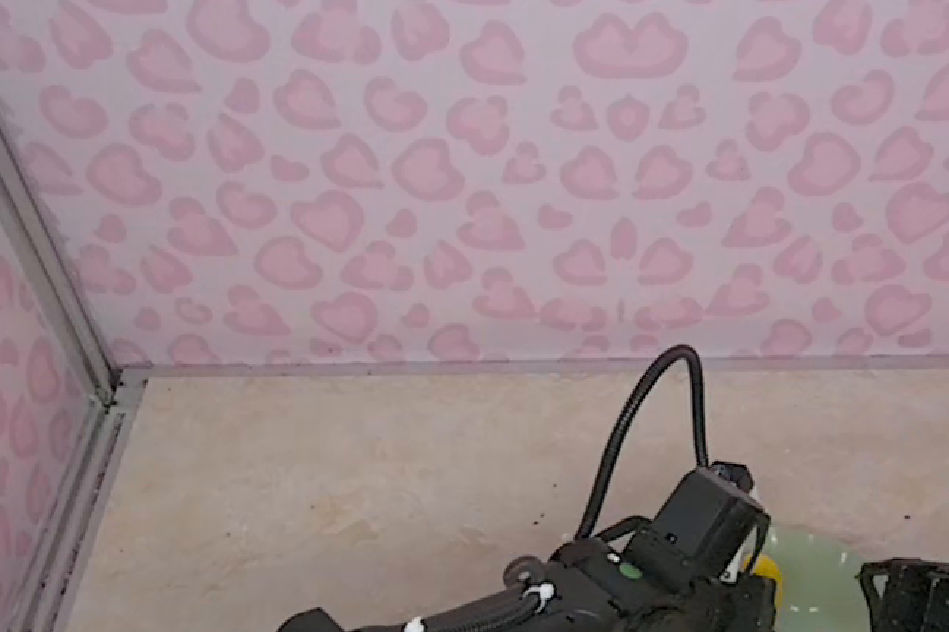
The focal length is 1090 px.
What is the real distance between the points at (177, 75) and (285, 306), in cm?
27.9
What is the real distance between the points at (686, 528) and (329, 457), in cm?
55.3
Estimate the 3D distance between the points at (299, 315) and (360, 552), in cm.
29.5
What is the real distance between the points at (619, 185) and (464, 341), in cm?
27.0
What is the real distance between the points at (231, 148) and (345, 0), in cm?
19.6
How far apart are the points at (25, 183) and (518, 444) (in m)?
0.550
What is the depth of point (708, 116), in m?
1.044
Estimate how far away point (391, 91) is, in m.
1.016
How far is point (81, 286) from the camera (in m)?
1.175
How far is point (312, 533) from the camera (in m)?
1.100
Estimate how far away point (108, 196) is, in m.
1.090
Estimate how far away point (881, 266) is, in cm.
117.7
